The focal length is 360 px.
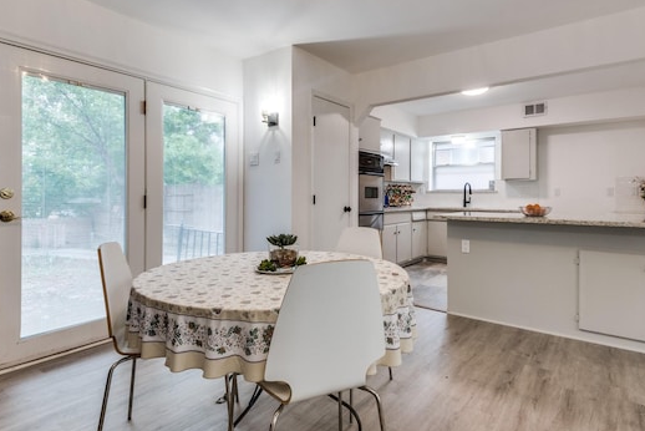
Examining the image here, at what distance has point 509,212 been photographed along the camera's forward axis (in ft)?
16.8

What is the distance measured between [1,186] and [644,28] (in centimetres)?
449

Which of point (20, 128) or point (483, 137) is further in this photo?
point (483, 137)

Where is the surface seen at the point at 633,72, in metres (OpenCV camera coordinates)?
(3.31, -1.52, 3.64)

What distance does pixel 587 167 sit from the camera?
4.75 meters

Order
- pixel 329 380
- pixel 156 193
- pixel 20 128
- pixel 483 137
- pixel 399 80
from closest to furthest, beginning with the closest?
pixel 329 380 → pixel 20 128 → pixel 156 193 → pixel 399 80 → pixel 483 137

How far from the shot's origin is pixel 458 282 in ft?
11.2

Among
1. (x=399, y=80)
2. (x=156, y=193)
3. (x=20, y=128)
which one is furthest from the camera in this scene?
(x=399, y=80)

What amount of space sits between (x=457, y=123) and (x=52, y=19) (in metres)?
5.06

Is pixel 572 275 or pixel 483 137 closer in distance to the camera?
pixel 572 275

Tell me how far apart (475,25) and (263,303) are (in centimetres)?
278

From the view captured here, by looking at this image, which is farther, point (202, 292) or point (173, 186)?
point (173, 186)

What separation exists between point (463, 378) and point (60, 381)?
7.98 feet

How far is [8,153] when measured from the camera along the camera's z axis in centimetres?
238

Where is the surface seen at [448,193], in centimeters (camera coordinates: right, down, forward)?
(220, -38, 617)

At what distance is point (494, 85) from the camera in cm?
318

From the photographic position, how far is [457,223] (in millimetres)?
3444

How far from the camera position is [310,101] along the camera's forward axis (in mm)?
3467

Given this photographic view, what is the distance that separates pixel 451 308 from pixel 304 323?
2.71 meters

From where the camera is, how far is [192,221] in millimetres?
3382

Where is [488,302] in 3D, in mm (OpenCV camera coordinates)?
(1511, 781, 3239)

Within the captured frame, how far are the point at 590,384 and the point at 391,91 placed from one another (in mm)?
2986

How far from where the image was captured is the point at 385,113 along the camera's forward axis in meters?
5.27
